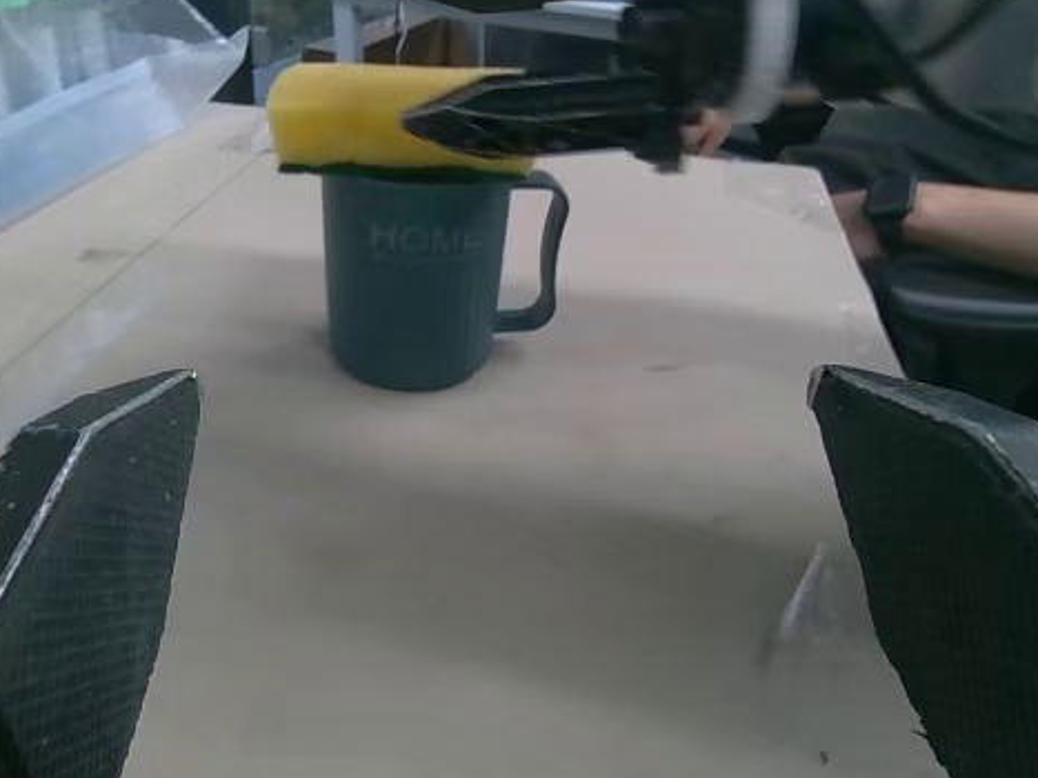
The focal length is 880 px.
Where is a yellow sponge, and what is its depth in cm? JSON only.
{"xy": [361, 116], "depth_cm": 29.9}
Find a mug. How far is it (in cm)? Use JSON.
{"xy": [410, 285], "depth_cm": 33.9}
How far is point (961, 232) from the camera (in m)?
0.825
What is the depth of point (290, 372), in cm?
37.9
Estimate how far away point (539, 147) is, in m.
0.279
